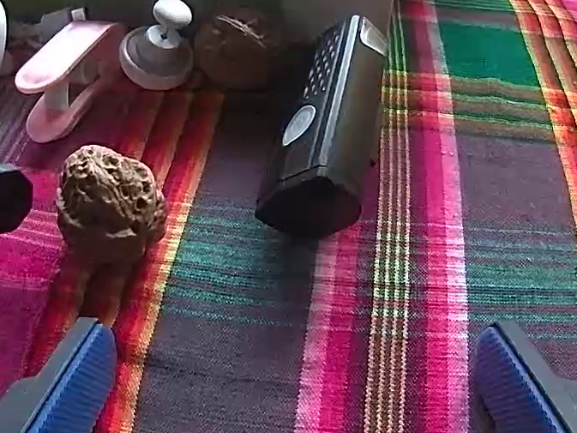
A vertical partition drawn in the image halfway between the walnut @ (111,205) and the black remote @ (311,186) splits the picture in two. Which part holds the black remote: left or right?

right

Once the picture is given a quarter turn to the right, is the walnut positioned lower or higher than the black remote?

higher

